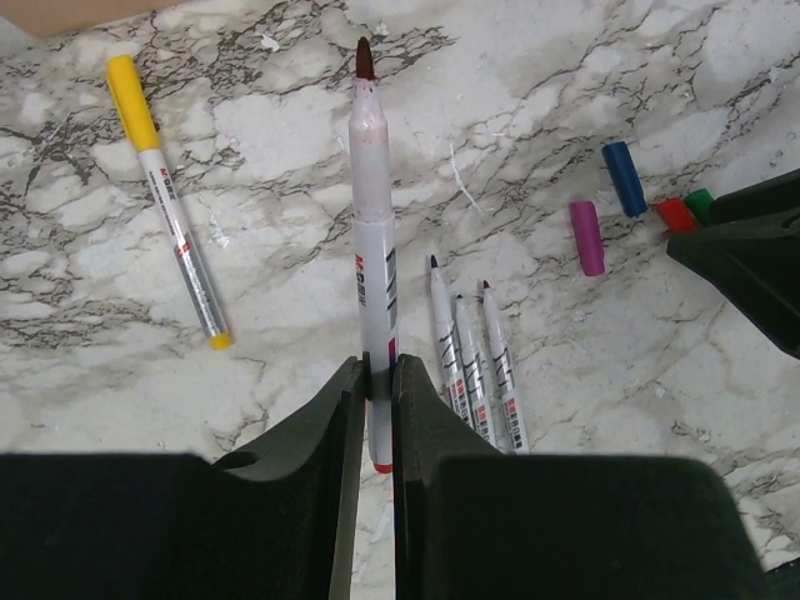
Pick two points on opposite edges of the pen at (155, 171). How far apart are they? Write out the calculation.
Real span ≈ 14.0 cm
Opposite edges: (115, 57), (218, 348)
Apparent span = √((218 − 115)² + (348 − 57)²) = 309 px
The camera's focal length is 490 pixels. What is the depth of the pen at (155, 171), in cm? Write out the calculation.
Depth = focal length × real span ÷ apparent span = 490 × 14.0 ÷ 309 = 22.2 cm
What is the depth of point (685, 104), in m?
0.271
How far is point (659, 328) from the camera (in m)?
0.288
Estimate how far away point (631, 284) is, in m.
0.281
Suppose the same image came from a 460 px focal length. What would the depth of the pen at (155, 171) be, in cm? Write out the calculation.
Depth = focal length × real span ÷ apparent span = 460 × 14.0 ÷ 309 = 20.8 cm
